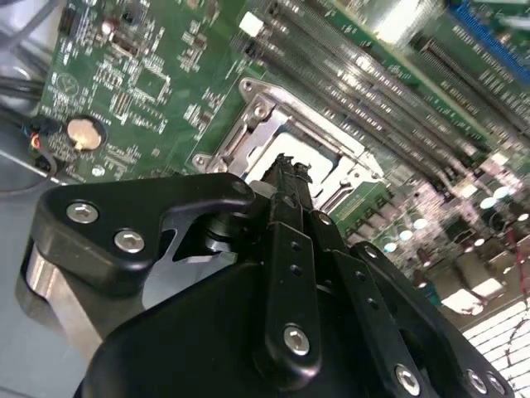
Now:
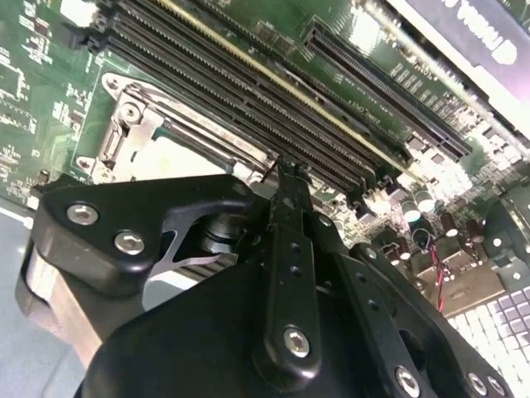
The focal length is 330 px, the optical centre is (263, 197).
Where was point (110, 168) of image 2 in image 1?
[227, 164]
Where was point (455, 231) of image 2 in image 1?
[526, 215]
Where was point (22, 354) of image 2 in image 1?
hidden
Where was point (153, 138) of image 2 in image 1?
[275, 135]
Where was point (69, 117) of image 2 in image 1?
[197, 118]
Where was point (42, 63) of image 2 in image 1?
[189, 71]
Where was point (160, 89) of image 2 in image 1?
[287, 92]
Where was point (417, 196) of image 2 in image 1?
[491, 185]
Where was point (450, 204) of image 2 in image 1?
[517, 193]
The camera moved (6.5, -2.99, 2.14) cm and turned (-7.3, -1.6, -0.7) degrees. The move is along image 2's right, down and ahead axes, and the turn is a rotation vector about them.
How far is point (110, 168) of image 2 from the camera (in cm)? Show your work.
Same point in image 1: (227, 164)
Lens distortion: small
Without the rotation = (227, 164) rotated by (7.3, 1.6, 0.7) degrees = (236, 121)
Parallax in x = 236 − 110 = 126 px
Pixels from centre = 236 − 263 = -27 px
Depth = (focal length × move right − pixels from centre × move ahead) ÷ parallax = (330 × 6.5 − (-27) × 2.14) ÷ 126 = (2145 − (-57.78)) ÷ 126 = 2202.78 ÷ 126 = 17.5 cm
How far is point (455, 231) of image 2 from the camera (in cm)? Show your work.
Same point in image 1: (526, 215)
Lens distortion: small
Without the rotation = (526, 215) rotated by (7.3, 1.6, 0.7) degrees = (542, 176)
Parallax in x = 542 − 455 = 87 px
Pixels from centre = 542 − 263 = 279 px
Depth = (focal length × move right − pixels from centre × move ahead) ÷ parallax = (330 × 6.5 − 279 × 2.14) ÷ 87 = (2145 − 597.06) ÷ 87 = 1547.94 ÷ 87 = 17.8 cm
